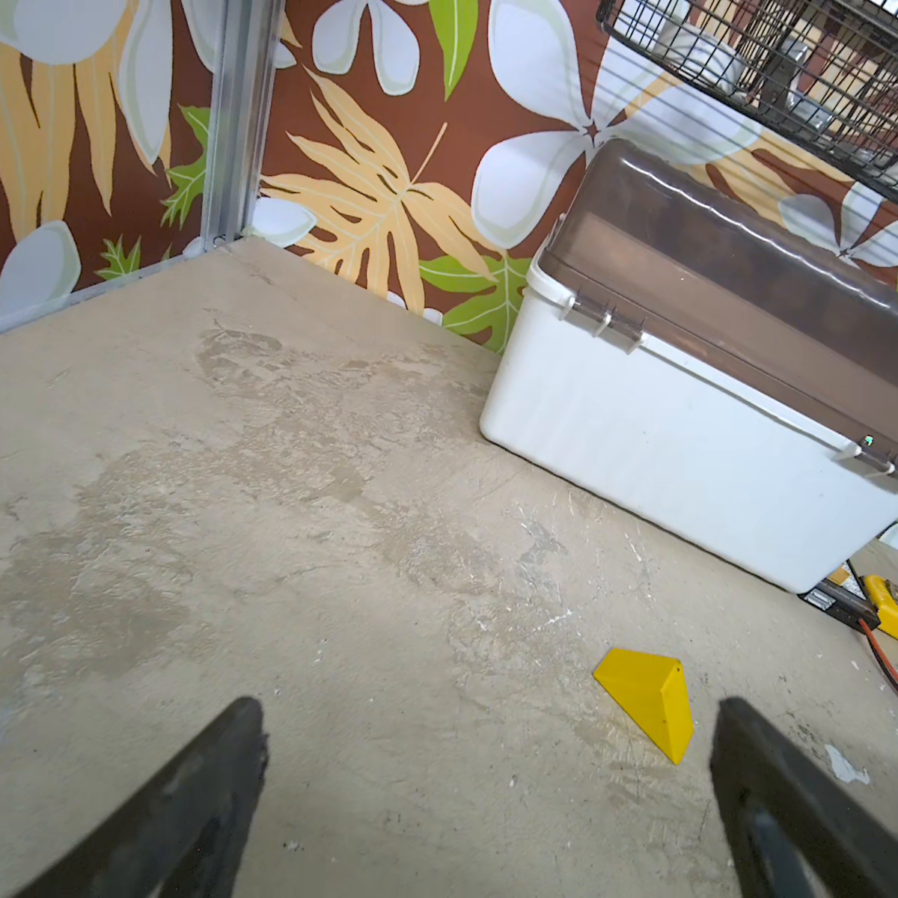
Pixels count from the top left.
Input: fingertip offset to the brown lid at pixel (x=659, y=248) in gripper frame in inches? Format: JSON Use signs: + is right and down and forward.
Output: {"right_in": 4.5, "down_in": -1.9, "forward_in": 10.9}
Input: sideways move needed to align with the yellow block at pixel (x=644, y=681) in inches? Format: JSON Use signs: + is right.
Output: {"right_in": 3.4}
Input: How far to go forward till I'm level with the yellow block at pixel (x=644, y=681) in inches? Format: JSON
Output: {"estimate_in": 4.9}
